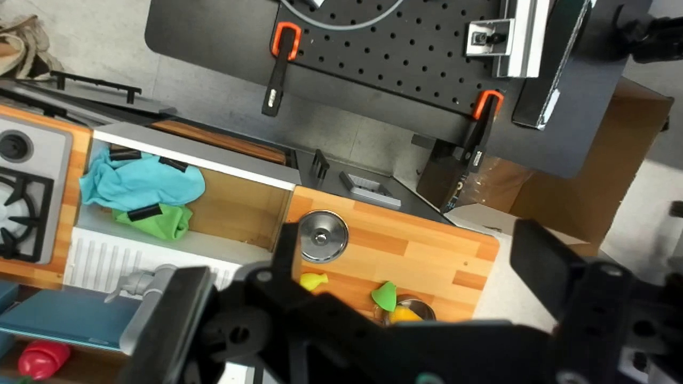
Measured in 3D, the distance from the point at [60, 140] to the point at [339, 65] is forty-four centimetres.
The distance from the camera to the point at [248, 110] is one hundred eighteen centimetres.
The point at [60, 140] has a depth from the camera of fifty-eight centimetres.
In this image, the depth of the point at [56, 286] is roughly sixty-four centimetres.
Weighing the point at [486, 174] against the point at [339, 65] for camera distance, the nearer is the point at [339, 65].
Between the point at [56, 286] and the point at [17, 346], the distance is eleven centimetres.
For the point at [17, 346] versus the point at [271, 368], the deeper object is the point at [17, 346].
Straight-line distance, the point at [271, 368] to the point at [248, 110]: one hundred fourteen centimetres.
